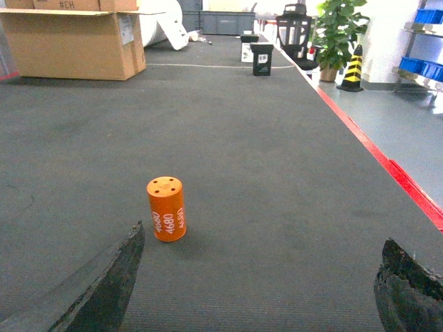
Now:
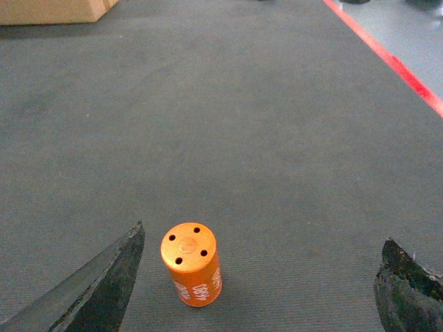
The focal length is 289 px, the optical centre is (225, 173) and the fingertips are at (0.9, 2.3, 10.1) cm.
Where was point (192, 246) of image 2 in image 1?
[167, 186]
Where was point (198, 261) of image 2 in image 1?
[169, 192]
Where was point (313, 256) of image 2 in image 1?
[253, 222]
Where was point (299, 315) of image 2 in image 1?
[235, 251]
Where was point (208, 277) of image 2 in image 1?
[174, 208]
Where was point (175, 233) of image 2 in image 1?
[157, 180]
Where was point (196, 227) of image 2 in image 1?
[171, 178]
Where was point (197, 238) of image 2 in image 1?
[170, 183]
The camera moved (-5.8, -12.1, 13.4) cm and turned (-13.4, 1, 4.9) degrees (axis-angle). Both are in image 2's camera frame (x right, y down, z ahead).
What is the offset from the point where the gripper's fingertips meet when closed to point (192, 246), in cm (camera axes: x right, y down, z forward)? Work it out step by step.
Match in image 1: (167, 186)
Lens distortion: small
With the camera's turn undone = (167, 186) rotated by (13.4, -1, -4.9) degrees = (159, 123)
Parallax in y = 123 − 246 = -123 px
Pixels from centre = 123 − 173 = -50 px
Depth = (focal length × move down − pixels from centre × move ahead) ÷ parallax = (289 × (-12.1) − (-50) × 13.4) ÷ (-123) = (-3496.9 − (-670)) ÷ (-123) = -2826.9 ÷ (-123) = 23.0 cm
Right of the camera = (x − centre x) × depth ÷ focal length = (192 − 225) × 23.0 ÷ 289 = -2.6 cm
Down from the camera = (y − centre y) × depth ÷ focal length = (246 − 173) × 23.0 ÷ 289 = 5.8 cm
Offset = (right, down, depth) − fingertips = (-2.6, 5.8, 23.0) − (0.9, 2.3, 10.1) = (-3.5, 3.5, 12.9) cm
Would closing now pinch that exact spot? no
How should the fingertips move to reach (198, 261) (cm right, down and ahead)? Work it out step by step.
Match in image 1: (169, 192)
Lens distortion: small
With the camera's turn undone = (169, 192) rotated by (13.4, -1, -4.9) degrees = (162, 129)
Parallax in y = 129 − 261 = -132 px
Pixels from centre = 129 − 173 = -44 px
Depth = (focal length × move down − pixels from centre × move ahead) ÷ parallax = (289 × (-12.1) − (-44) × 13.4) ÷ (-132) = (-3496.9 − (-589.6)) ÷ (-132) = -2907.3 ÷ (-132) = 22.0 cm
Right of the camera = (x − centre x) × depth ÷ focal length = (198 − 225) × 22.0 ÷ 289 = -2.1 cm
Down from the camera = (y − centre y) × depth ÷ focal length = (261 − 173) × 22.0 ÷ 289 = 6.7 cm
Offset = (right, down, depth) − fingertips = (-2.1, 6.7, 22.0) − (0.9, 2.3, 10.1) = (-3.0, 4.4, 11.9) cm
Would closing now pinch that exact spot? no
